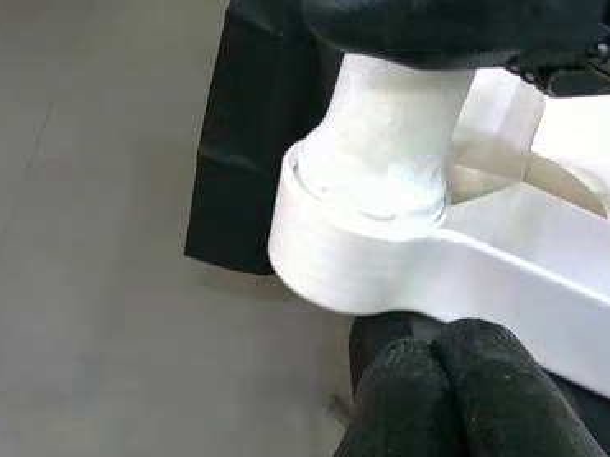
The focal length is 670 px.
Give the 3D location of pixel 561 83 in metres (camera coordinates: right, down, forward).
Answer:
(0.063, -0.036, 0.160)

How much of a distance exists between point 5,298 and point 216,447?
1.260ft

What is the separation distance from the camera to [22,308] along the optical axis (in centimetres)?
100.8

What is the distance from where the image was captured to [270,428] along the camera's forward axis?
3.043ft

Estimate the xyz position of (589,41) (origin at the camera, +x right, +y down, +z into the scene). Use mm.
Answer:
(61, -40, 141)

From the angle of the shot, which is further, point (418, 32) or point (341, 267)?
point (341, 267)

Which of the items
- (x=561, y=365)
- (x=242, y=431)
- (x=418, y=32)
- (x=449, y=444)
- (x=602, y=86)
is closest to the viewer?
(x=449, y=444)

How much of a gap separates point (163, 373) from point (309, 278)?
2.632ft

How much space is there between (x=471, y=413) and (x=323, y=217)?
132 millimetres

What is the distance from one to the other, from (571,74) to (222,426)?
83.9 centimetres

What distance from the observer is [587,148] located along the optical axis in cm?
40.1

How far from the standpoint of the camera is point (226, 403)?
945 mm

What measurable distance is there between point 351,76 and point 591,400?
136mm

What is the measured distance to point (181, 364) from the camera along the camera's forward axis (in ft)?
3.225

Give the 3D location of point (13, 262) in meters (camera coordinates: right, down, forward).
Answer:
(-0.436, 0.054, 1.069)

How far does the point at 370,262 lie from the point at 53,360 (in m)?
0.850

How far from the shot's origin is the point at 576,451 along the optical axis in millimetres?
61

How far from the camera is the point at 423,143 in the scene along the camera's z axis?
18.6 centimetres

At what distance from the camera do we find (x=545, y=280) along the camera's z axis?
202 millimetres

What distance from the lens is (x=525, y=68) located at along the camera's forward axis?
150 millimetres

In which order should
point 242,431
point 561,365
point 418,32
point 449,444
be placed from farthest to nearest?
point 242,431, point 561,365, point 418,32, point 449,444

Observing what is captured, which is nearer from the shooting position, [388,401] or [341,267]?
[388,401]
